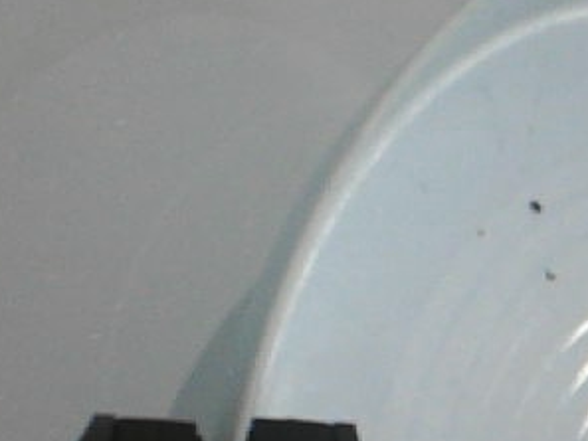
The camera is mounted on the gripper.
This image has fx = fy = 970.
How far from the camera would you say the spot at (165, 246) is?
Approx. 189 millimeters
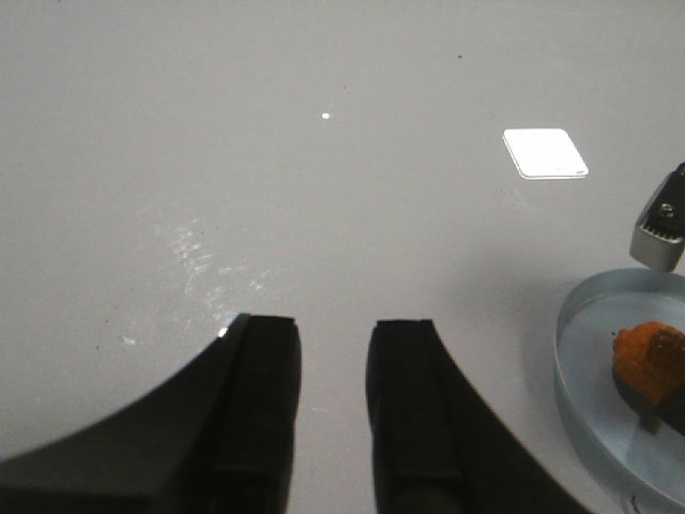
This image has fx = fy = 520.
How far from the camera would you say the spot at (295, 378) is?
Approx. 98 millimeters
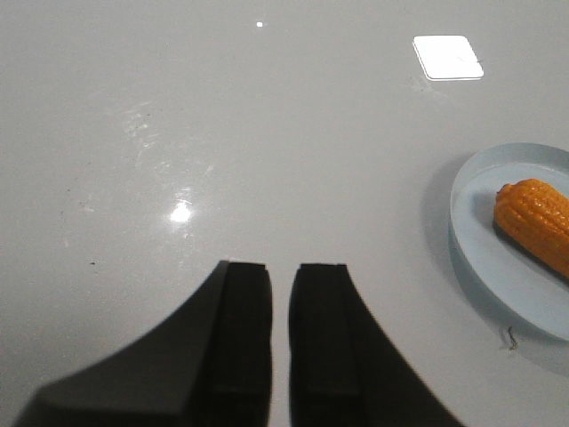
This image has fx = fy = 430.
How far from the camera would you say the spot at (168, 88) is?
Approx. 429 millimeters
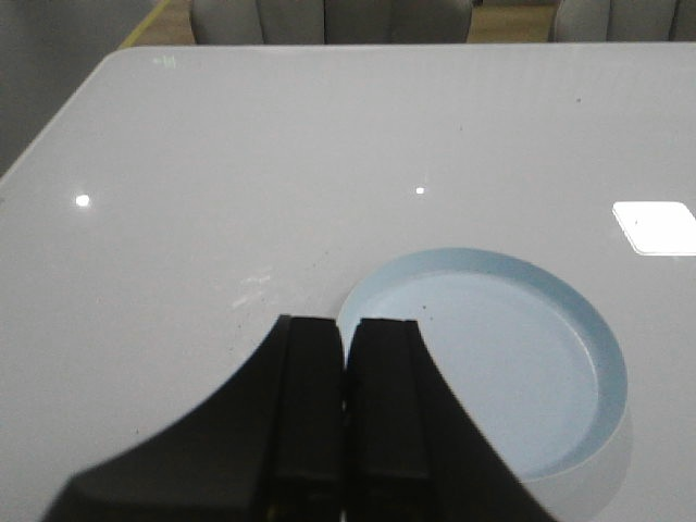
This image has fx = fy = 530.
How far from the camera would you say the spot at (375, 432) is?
Approx. 78 millimeters
